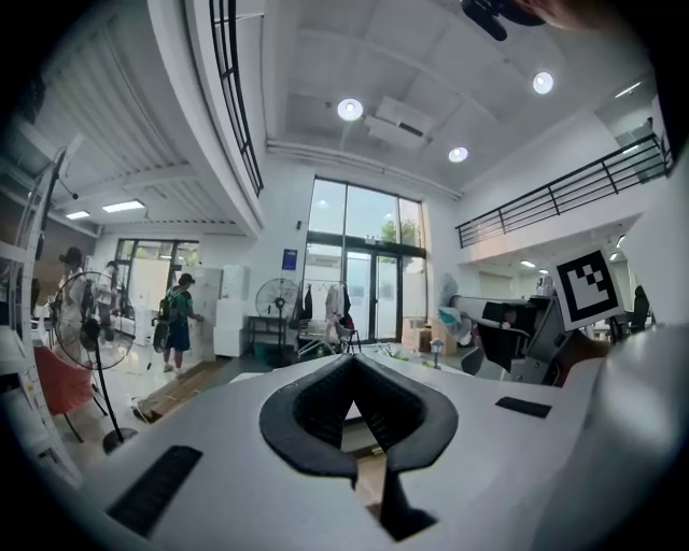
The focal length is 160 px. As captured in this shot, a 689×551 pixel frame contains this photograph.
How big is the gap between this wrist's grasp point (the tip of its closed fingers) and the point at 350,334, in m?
2.667

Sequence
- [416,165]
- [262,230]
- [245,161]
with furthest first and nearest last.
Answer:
[416,165] → [262,230] → [245,161]

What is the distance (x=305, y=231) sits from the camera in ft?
11.443

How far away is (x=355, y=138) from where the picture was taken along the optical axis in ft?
12.498

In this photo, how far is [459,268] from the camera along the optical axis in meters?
4.489

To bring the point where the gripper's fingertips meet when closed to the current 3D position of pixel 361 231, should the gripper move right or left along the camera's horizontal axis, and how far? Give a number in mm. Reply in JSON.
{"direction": "right", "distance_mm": 338}

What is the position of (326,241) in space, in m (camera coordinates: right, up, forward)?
(-0.501, 0.776, 3.794)

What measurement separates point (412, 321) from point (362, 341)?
1.288m

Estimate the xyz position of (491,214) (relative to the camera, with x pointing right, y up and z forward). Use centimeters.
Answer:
(414.3, 172.2, 363.5)

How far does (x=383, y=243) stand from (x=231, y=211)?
3.474 meters

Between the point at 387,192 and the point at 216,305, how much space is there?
202.25 inches

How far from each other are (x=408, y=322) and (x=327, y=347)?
2.058 meters

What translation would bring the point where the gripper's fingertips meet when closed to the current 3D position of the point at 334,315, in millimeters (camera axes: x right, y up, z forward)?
(-252, -698, 2753)

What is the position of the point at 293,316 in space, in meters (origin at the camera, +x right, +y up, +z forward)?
(-1.086, -0.855, 3.094)

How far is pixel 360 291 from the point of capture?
393.3cm

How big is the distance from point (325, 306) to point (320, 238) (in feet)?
5.195

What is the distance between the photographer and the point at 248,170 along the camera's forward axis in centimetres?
241.9

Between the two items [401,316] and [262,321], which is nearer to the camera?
[262,321]

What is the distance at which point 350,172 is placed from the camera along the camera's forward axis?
13.036 ft

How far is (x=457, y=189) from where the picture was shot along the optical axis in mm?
4690

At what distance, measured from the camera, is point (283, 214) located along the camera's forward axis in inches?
133.77

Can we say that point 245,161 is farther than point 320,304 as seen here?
No

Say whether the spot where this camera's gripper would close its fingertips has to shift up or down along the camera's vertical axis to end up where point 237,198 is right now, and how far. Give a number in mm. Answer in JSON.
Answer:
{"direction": "up", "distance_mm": 1126}

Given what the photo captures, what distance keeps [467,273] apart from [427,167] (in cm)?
375.8

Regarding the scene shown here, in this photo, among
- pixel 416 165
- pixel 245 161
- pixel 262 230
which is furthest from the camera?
pixel 416 165

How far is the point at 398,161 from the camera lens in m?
4.272

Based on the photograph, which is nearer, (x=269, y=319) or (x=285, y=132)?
(x=269, y=319)
